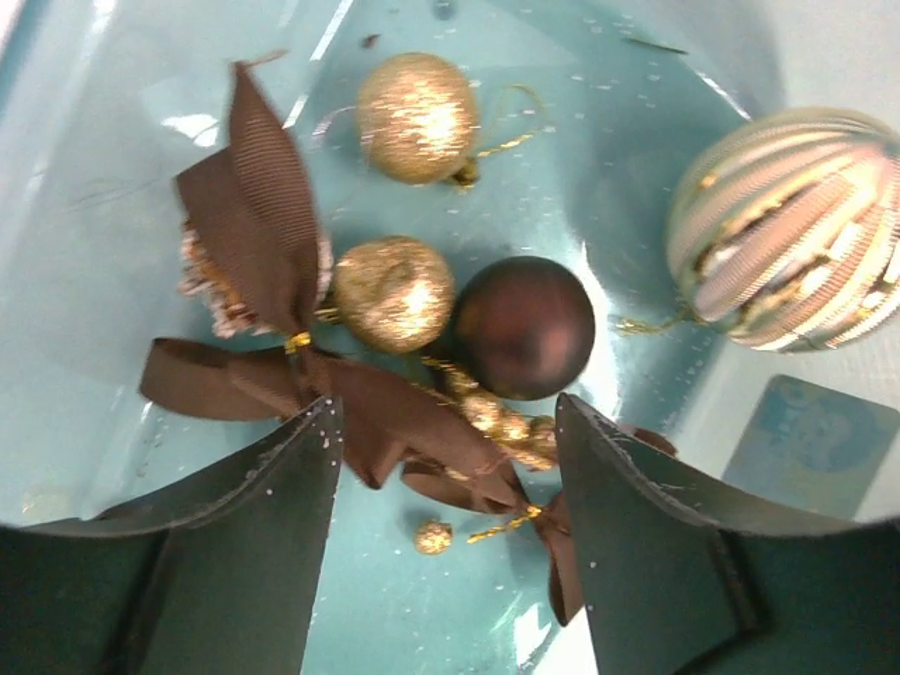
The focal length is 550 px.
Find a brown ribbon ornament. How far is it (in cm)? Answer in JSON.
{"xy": [378, 423], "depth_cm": 16.9}
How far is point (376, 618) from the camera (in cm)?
21.9
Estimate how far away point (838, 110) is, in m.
0.161
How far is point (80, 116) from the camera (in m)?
0.163
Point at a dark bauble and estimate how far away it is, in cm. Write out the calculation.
Pixel: (523, 326)
Endpoints: (461, 291), (587, 363)
Size in the image = √((587 - 461)² + (363 - 291)²) = 145 px
Real size ≈ 4.6 cm
Depth = focal length · real size / size in the image = 550 · 4.6 / 145 = 17.4 cm
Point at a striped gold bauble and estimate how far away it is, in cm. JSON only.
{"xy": [788, 231], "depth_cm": 15.0}
